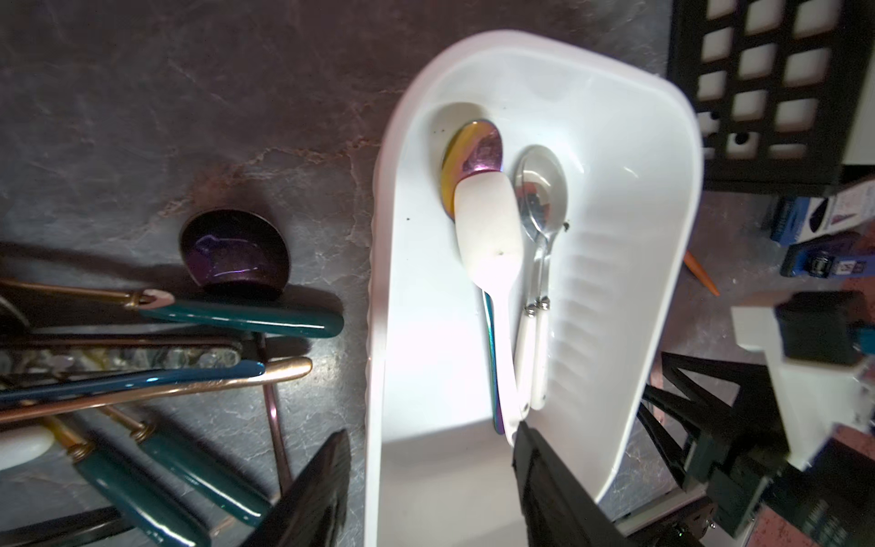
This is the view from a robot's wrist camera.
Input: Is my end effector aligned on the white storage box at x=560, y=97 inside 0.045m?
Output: No
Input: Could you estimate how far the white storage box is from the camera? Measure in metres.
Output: It's roughly 0.15m from the lens.
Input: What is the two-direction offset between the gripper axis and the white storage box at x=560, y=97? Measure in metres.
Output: Go 0.06m right and 0.09m up.
